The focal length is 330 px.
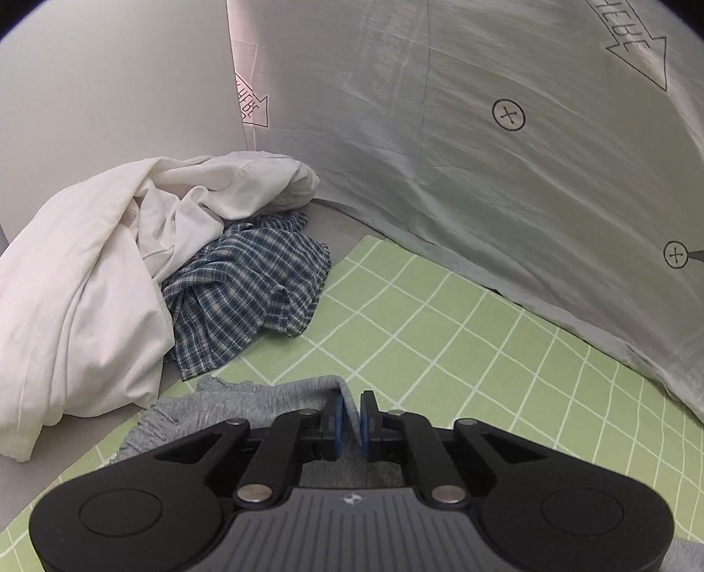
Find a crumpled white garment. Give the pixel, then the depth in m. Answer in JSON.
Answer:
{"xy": [87, 285], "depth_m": 0.175}

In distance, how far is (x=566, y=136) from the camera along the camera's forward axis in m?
0.19

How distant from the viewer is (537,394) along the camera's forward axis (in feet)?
0.73

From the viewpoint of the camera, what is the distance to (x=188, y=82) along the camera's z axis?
12.53 inches

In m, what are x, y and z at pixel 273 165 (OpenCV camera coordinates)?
(-0.072, -0.142, 0.270)

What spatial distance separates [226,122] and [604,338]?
552 mm

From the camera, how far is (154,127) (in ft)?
1.05

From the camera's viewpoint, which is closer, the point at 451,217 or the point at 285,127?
the point at 451,217

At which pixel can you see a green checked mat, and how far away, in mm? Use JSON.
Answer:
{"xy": [485, 343], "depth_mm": 255}

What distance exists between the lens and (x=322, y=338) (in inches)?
10.15

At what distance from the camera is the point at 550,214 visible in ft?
0.79

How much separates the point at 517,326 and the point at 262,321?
214 millimetres

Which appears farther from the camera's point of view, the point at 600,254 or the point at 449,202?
the point at 449,202

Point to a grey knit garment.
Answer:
[247, 405]

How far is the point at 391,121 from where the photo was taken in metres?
0.29

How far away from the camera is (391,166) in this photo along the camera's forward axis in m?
0.33

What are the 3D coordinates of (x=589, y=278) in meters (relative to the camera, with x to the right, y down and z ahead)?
(0.224, -0.040, 0.248)

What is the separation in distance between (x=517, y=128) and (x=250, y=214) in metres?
0.24

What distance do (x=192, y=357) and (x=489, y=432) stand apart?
8.61 inches
